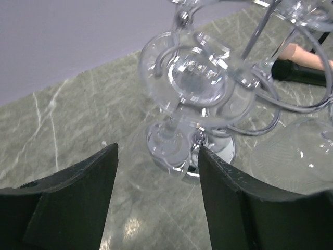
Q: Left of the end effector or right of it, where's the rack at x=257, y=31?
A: Going by the photo, right.
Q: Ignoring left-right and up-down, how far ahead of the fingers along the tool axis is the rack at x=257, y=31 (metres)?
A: It's 0.092m.
